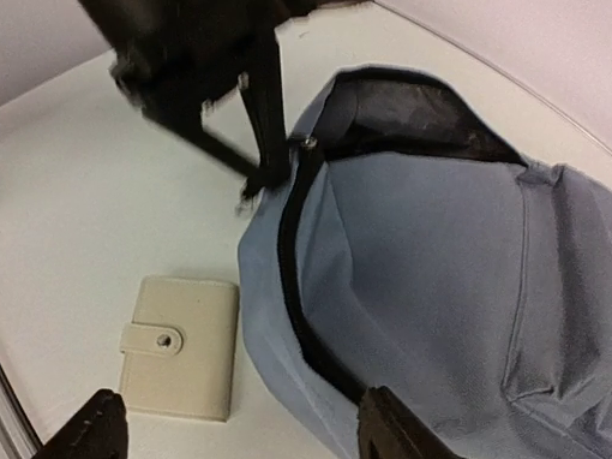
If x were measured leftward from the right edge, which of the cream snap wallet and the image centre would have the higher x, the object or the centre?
the object
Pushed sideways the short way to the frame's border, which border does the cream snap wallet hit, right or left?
left
